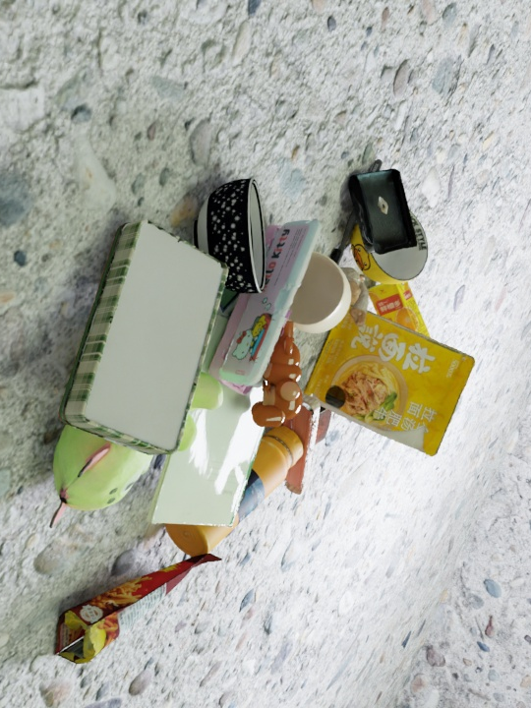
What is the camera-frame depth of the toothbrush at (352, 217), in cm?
126.8
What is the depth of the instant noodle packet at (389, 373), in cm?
136.4
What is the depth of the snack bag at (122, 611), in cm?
113.2
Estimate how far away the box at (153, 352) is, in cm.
85.2
